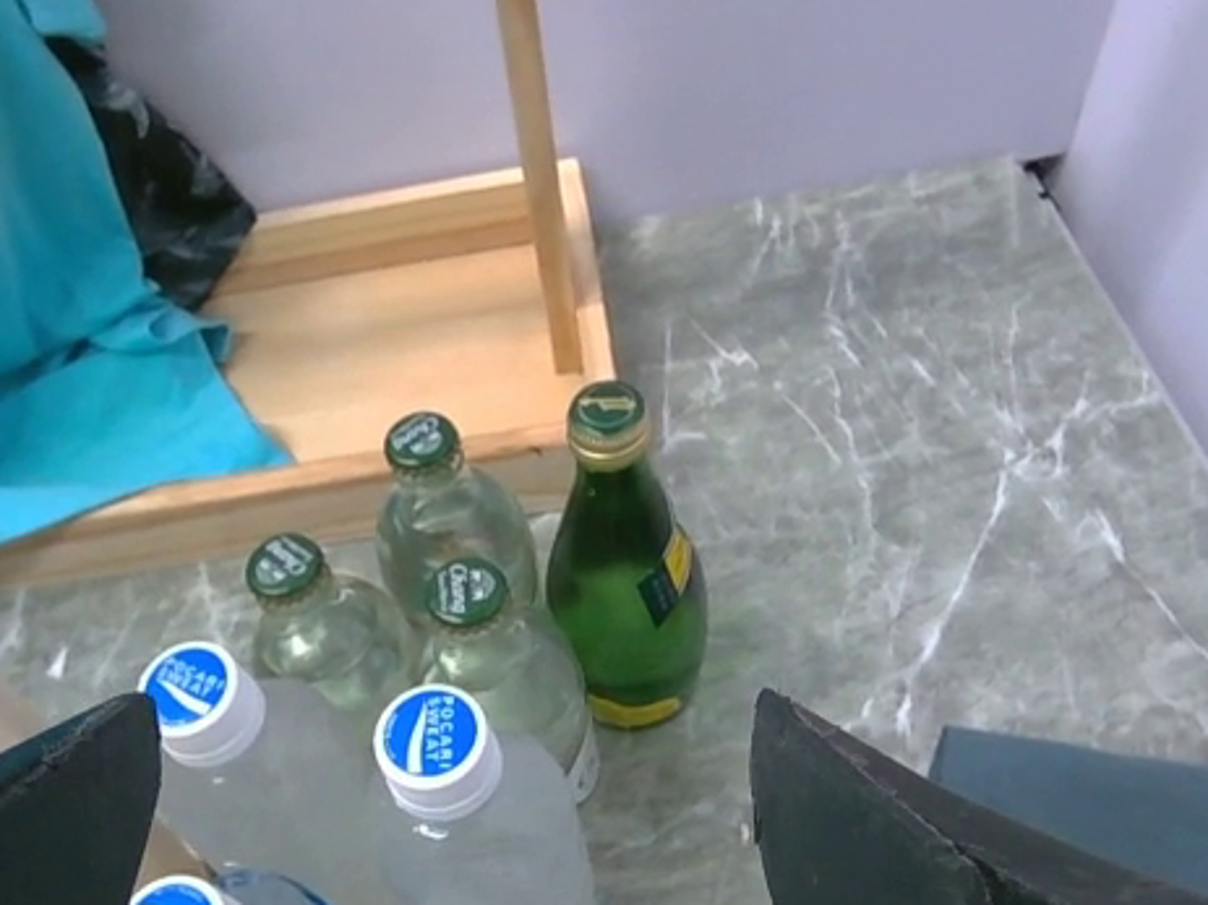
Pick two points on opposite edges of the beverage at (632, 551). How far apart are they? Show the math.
Actual span: about 5.7 cm
Edges: (549, 581), (684, 533)
Span in pixels = sqrt((684 - 549)^2 + (581 - 533)^2) = 143 px
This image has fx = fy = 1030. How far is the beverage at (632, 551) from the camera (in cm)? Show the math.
Depth = focal length * actual span / span in pixels = 1030 * 5.7 / 143 = 41.1 cm
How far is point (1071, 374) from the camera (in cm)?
55.0
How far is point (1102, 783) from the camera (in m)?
0.383
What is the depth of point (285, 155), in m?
0.640
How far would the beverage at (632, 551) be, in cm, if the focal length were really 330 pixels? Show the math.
Depth = focal length * actual span / span in pixels = 330 * 5.7 / 143 = 13.2 cm
